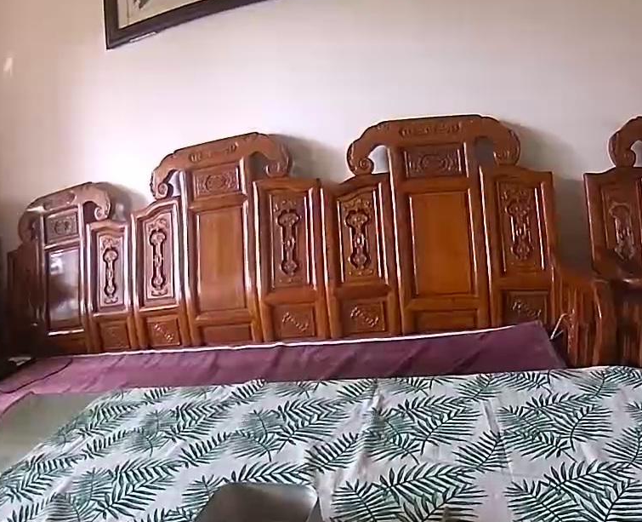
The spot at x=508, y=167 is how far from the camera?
1.49 metres
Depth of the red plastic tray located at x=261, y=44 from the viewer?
not in frame
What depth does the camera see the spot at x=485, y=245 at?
1.50 metres
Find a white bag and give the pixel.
not in frame
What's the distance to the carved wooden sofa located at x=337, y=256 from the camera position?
1.62 metres
